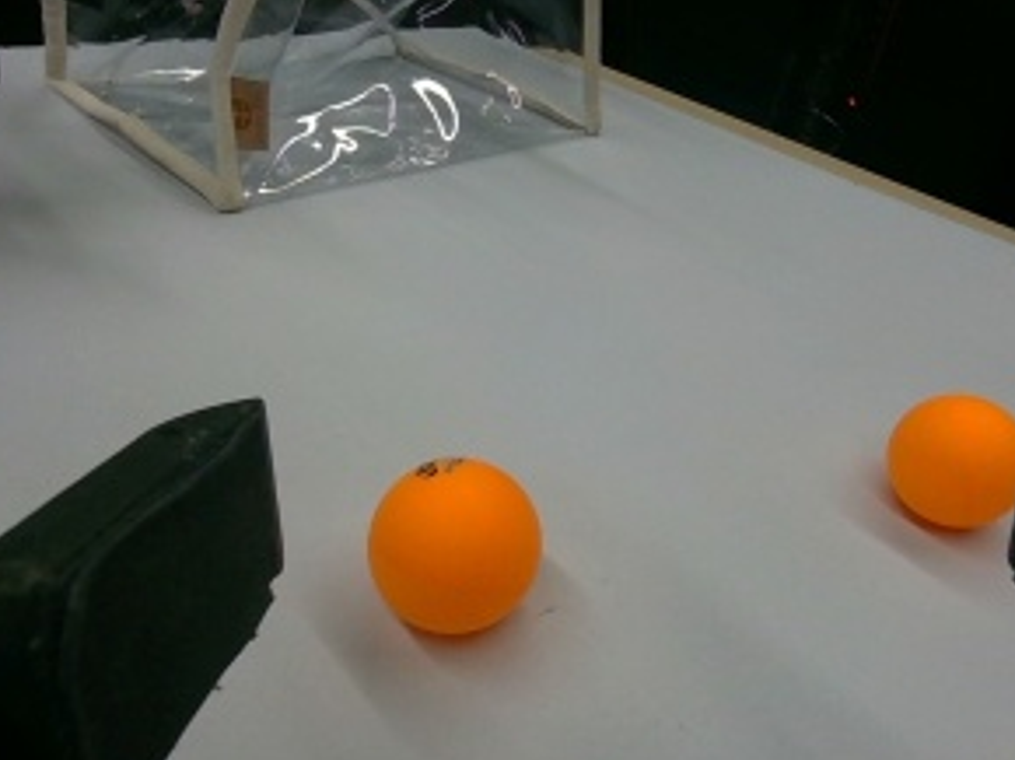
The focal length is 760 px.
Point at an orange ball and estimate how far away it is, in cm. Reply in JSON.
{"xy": [453, 527], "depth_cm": 16.3}
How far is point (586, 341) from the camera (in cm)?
29.4
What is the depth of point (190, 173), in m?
0.350
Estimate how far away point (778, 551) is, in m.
0.217
